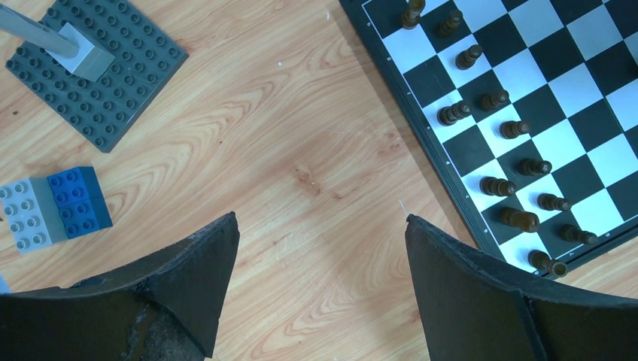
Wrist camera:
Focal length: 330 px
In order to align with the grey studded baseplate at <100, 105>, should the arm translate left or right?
left
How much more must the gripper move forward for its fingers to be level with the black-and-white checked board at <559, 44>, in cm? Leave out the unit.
19.2
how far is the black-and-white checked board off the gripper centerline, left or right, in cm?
right by 20.6
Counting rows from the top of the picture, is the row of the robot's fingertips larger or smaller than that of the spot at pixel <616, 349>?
smaller
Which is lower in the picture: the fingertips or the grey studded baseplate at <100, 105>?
the fingertips
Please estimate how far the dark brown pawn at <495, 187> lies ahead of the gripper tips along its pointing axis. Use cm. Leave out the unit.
8.5
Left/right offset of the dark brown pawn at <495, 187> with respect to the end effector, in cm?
right by 14.1
